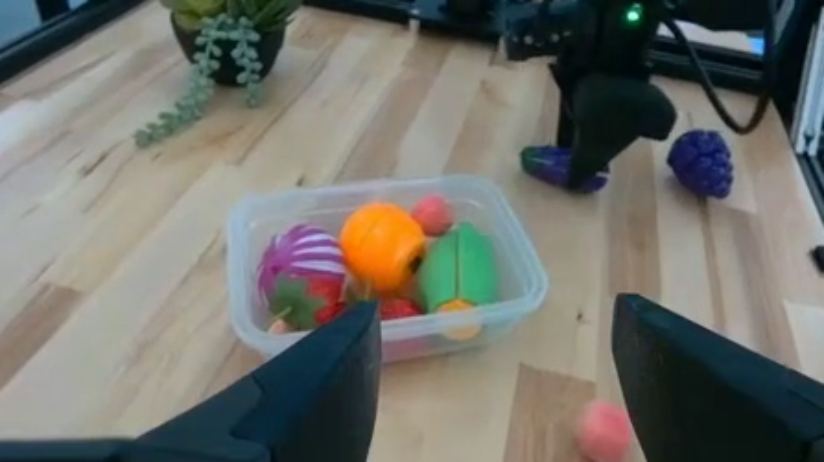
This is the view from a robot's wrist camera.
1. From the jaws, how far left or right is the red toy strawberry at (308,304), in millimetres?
79 millimetres left
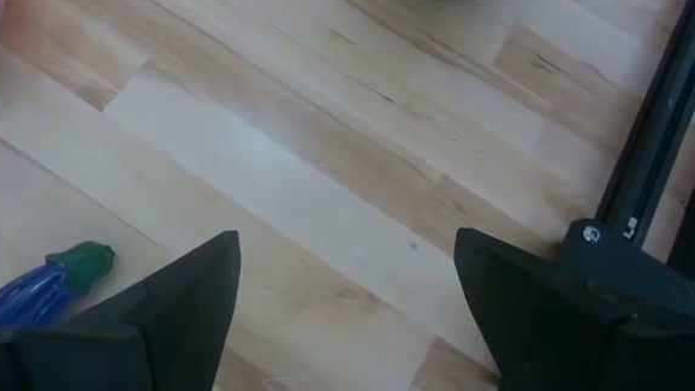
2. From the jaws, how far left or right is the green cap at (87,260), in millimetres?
124 millimetres left
